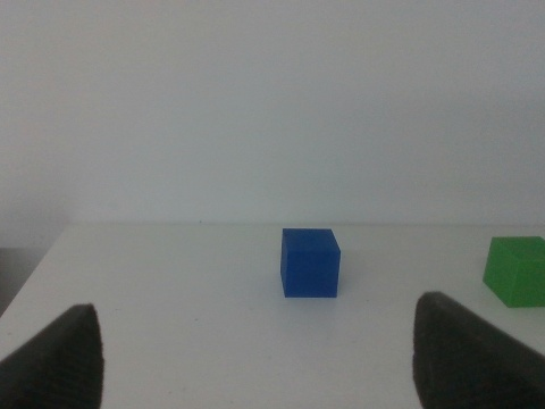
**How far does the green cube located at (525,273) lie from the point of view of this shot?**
0.472 m

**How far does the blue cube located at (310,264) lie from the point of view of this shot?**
0.485 m

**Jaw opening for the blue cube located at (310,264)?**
0.056 m

